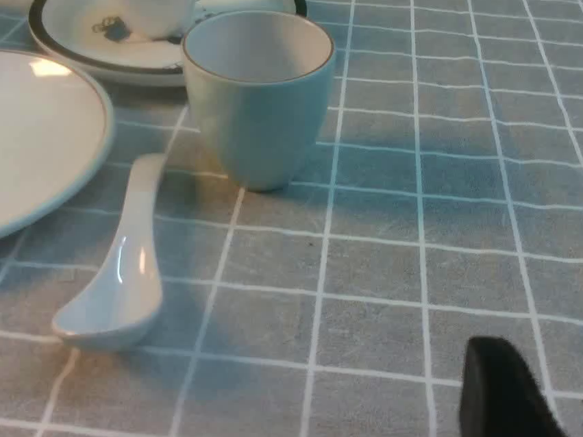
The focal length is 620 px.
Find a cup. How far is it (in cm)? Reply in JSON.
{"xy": [256, 53], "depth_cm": 33.5}
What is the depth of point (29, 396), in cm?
24.2
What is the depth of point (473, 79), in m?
0.44
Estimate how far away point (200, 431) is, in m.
0.24
